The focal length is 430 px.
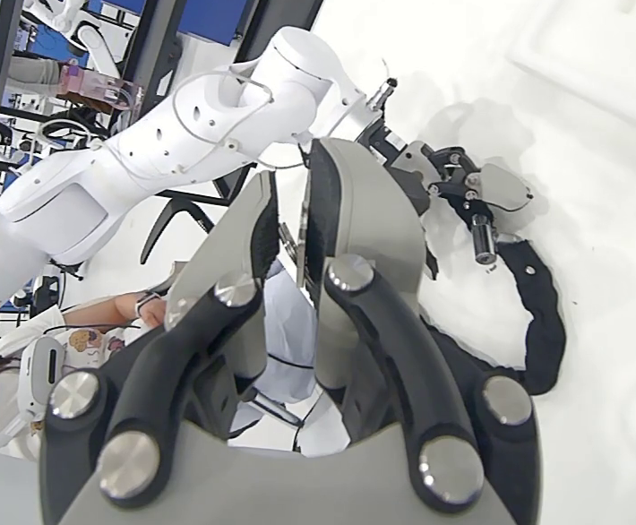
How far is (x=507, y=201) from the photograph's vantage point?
0.402 meters

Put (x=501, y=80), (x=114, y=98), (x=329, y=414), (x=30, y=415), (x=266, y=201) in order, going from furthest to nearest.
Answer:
1. (x=114, y=98)
2. (x=329, y=414)
3. (x=30, y=415)
4. (x=501, y=80)
5. (x=266, y=201)

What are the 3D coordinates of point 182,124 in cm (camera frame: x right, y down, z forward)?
(-13.2, -12.9, 38.9)

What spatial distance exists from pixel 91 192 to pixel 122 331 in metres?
0.627

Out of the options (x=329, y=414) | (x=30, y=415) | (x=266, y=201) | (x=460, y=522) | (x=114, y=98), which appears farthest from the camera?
(x=114, y=98)

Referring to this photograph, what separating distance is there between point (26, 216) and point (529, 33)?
1.736 ft

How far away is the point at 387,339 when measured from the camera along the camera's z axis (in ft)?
0.256

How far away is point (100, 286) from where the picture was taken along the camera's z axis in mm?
3739

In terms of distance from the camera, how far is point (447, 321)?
1.531ft

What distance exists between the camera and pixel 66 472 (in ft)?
0.217

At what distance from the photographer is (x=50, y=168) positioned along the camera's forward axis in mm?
441

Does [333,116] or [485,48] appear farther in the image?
[485,48]

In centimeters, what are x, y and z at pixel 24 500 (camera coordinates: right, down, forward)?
(-24.3, 19.7, 37.5)

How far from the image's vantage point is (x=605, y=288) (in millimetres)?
351

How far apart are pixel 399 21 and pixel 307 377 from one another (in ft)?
2.169

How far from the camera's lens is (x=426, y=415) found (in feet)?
0.225

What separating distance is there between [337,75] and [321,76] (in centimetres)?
1.7

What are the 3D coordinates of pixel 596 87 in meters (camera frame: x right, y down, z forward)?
(0.219, -0.134, 0.314)

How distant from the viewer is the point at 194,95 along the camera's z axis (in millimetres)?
378

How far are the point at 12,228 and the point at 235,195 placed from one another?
0.843 m

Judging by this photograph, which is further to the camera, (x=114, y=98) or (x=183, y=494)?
(x=114, y=98)

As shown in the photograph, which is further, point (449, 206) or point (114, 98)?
point (114, 98)

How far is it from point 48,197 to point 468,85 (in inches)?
18.44
